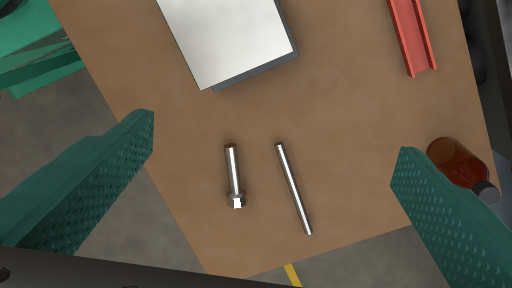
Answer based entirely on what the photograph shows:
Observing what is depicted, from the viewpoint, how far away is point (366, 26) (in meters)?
0.577

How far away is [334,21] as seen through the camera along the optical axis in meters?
0.576

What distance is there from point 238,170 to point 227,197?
50 mm

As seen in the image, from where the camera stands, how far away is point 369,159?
2.152ft

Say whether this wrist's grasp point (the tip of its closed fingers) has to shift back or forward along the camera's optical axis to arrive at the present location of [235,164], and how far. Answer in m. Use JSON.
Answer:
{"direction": "forward", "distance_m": 0.438}

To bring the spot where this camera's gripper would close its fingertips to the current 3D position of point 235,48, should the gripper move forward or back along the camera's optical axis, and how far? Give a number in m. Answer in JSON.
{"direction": "forward", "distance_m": 0.273}

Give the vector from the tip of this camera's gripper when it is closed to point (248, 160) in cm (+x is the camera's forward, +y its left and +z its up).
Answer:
(45.6, 2.3, -2.5)

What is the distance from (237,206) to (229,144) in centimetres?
10.5

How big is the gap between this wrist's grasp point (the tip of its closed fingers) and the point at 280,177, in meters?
0.470

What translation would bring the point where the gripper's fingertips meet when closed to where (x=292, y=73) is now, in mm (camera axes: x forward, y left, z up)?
(399, -47, 112)

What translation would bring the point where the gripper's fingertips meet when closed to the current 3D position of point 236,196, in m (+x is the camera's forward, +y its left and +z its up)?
(0.450, 0.043, -0.086)

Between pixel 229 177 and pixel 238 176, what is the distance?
1.5cm

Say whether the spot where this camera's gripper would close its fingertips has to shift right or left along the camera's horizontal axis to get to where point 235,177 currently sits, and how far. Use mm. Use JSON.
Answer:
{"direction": "left", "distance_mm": 44}

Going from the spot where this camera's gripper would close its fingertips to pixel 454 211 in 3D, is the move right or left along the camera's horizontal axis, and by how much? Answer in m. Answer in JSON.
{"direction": "right", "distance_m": 0.063}

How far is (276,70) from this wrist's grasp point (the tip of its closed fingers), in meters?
0.415

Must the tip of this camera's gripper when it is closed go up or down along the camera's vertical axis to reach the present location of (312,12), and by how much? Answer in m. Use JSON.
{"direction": "up", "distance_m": 0.195}

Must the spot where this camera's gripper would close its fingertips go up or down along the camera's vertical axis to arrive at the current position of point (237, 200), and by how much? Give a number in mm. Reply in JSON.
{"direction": "down", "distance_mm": 92}

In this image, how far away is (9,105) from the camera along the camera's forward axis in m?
1.585

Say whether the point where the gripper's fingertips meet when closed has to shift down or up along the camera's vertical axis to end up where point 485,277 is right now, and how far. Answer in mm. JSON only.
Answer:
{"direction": "down", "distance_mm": 38}

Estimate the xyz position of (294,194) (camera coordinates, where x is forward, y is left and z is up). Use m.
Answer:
(0.667, -0.066, -0.086)
